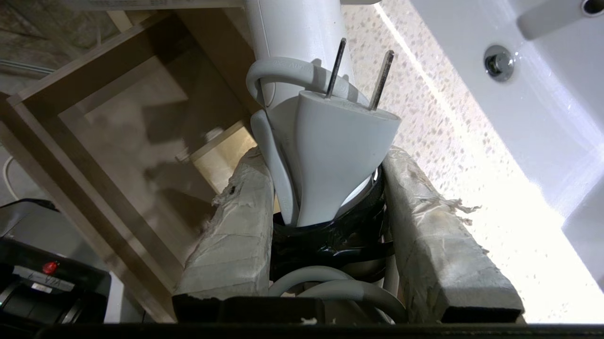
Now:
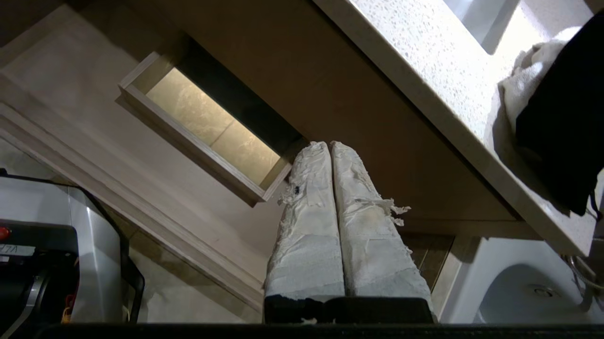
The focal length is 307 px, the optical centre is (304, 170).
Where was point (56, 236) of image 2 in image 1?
[93, 279]
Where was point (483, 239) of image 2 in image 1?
out of view
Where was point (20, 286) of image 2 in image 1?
[56, 313]
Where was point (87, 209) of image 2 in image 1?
hidden
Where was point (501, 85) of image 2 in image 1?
out of view
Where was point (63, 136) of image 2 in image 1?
[121, 186]
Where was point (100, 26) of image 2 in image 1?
[179, 84]
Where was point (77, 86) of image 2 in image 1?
[145, 140]
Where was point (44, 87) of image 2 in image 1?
[116, 137]
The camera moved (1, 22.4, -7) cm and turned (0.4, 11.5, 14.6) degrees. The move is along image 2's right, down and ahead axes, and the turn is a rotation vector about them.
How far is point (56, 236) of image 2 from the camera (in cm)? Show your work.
In image 1: (93, 279)
Lens distortion: small
Corrected for the turn = (93, 279) rotated by (-0.4, -11.5, -14.6) degrees = (30, 368)
Parallax in y = 368 - 236 = 132 px
Pixels from centre = 368 - 170 = 198 px
Depth = (focal length * move down - pixels from centre * move ahead) / parallax = (307 * 22.4 - 198 * (-7)) / 132 = (6876.8 - (-1386)) / 132 = 8262.8 / 132 = 62.6 cm
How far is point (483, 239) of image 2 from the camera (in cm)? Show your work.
In image 1: out of view, so can't triangulate
Depth by eye ~ 69.8 cm
